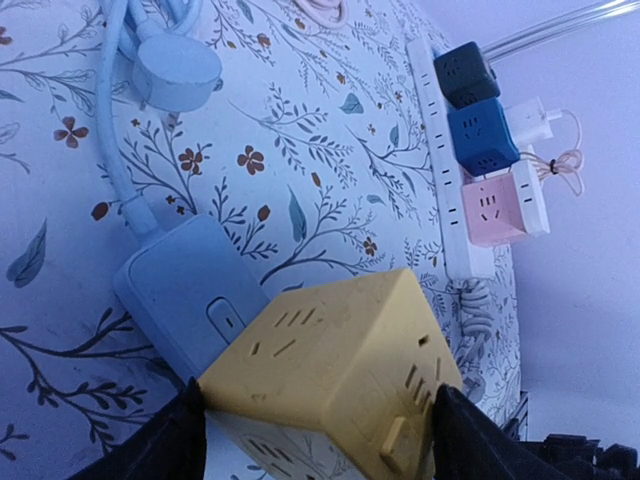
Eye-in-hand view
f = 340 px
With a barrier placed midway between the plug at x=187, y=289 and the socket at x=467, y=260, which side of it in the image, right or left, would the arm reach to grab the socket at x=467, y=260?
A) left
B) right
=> B
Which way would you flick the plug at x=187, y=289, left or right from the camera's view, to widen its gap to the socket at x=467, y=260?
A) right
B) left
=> B
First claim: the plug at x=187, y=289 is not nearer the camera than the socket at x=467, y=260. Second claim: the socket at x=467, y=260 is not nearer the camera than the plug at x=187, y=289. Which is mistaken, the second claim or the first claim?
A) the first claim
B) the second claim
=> A
